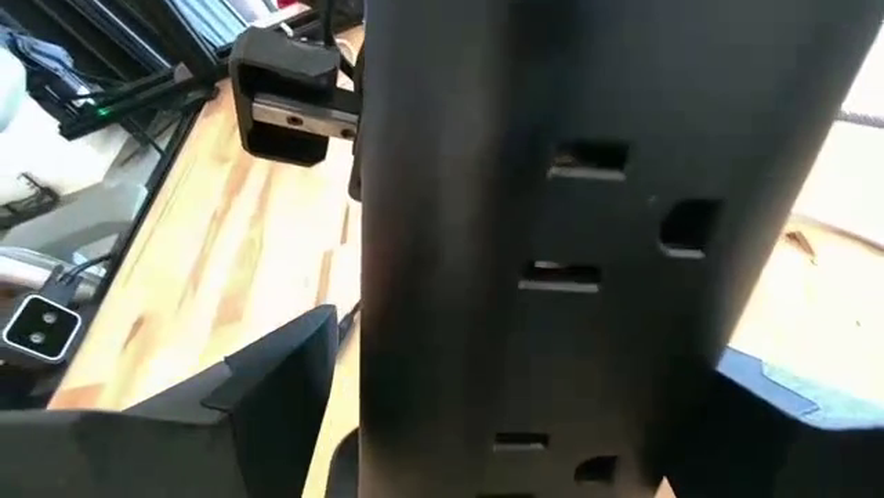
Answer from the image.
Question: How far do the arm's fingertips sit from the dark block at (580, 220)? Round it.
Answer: Around 0.06 meters to the dark block at (580, 220).

